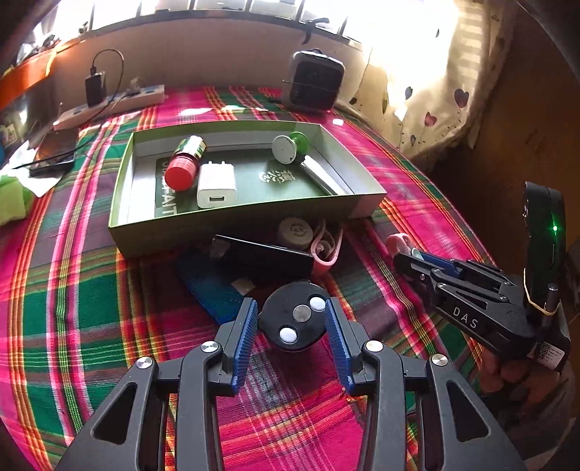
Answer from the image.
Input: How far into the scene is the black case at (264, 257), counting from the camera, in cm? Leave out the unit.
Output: 13.9
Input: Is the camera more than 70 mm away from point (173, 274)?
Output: yes
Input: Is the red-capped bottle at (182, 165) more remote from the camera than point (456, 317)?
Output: yes
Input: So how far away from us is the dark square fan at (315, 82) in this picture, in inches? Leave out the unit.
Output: 13.7
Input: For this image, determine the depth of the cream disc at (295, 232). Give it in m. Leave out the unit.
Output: 0.166
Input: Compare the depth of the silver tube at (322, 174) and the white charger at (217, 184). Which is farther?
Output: silver tube
